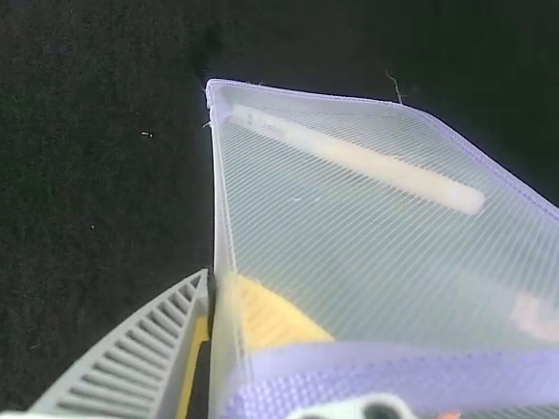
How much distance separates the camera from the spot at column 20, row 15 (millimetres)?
227 mm.
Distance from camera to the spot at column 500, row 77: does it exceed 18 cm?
Yes.
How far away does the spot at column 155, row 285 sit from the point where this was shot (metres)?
0.26 m.
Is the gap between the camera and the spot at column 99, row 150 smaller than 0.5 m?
Yes.
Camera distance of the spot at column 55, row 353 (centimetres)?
25 cm.
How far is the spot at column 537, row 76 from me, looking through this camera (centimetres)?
28 cm.
